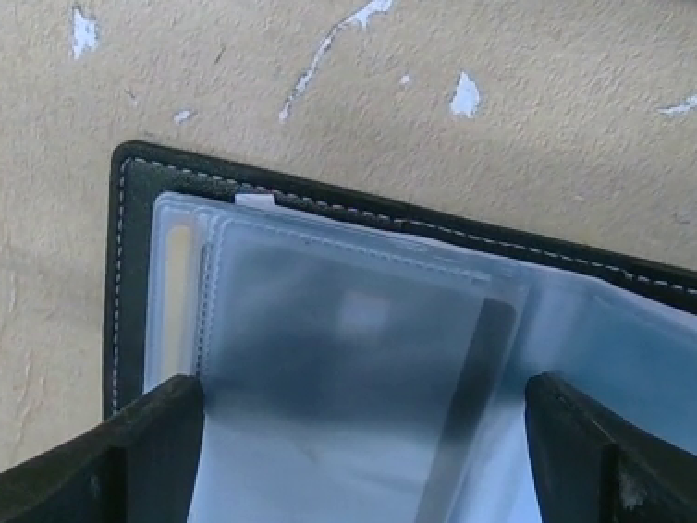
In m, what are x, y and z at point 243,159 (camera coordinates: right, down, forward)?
(-0.020, -0.019, 0.142)

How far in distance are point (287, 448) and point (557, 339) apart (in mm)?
60

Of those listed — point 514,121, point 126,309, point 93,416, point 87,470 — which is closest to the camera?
point 87,470

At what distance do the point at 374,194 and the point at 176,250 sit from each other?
0.132 feet

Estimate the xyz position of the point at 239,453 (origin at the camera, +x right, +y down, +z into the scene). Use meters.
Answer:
(-0.023, 0.041, 0.154)

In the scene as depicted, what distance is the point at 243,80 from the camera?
0.136 meters

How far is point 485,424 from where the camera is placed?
0.146m

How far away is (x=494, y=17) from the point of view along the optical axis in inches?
4.88

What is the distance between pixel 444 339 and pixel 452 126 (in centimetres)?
3.9

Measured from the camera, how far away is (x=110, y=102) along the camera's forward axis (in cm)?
14.3

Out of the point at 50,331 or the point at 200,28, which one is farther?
the point at 50,331

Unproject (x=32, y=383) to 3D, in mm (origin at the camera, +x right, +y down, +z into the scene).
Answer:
(-77, 30, 176)

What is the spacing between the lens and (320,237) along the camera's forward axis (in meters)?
0.135

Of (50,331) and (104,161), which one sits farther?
(50,331)

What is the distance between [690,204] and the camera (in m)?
0.130

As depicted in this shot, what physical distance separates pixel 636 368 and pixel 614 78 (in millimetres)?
53

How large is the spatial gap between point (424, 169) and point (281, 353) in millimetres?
45

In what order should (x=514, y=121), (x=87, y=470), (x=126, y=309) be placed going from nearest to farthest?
(x=87, y=470)
(x=514, y=121)
(x=126, y=309)

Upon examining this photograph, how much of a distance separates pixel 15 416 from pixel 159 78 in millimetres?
98

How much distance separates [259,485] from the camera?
0.157m

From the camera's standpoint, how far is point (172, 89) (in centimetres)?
13.9

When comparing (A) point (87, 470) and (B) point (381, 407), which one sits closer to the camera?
(A) point (87, 470)

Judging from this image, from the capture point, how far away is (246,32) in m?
0.132
